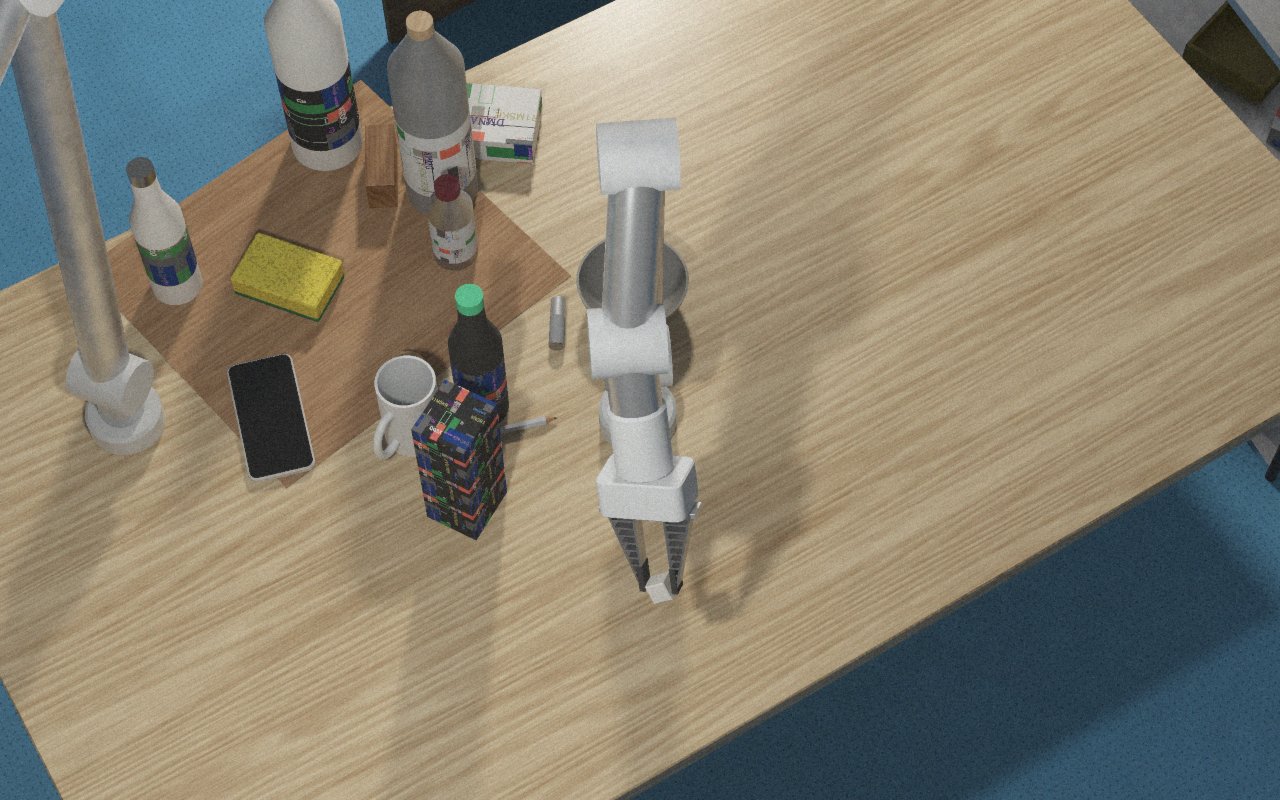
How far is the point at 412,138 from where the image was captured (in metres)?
2.631

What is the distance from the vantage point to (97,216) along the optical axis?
230.9 centimetres

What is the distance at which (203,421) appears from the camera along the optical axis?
8.574ft

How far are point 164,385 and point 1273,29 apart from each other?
4.948 ft

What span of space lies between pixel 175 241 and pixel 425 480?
42.0cm

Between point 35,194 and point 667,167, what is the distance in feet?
6.362

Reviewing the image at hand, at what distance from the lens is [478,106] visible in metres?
2.795

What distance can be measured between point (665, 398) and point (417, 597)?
1.183 feet

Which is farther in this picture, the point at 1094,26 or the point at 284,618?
the point at 1094,26

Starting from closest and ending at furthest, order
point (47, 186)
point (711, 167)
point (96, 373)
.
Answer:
point (47, 186) → point (96, 373) → point (711, 167)

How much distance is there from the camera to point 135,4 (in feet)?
12.875

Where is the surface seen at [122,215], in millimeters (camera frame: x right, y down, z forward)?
(-841, -300, 3697)

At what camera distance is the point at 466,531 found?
99.41 inches

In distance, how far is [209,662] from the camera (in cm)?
245.9

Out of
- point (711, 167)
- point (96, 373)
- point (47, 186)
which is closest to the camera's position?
point (47, 186)

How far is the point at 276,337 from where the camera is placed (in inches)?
105.12

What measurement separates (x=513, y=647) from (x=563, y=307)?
432 millimetres

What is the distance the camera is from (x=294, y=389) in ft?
8.608

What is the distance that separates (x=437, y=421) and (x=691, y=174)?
57.4 centimetres

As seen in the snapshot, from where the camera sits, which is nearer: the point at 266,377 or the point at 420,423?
the point at 420,423

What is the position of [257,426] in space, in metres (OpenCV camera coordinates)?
(-0.437, 0.030, 2.599)

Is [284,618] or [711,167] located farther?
[711,167]

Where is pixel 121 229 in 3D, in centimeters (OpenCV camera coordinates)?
(-83.9, -27.6, 368.3)
